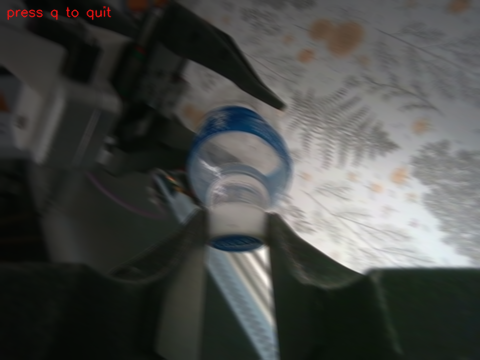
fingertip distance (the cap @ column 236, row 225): 1.8 cm
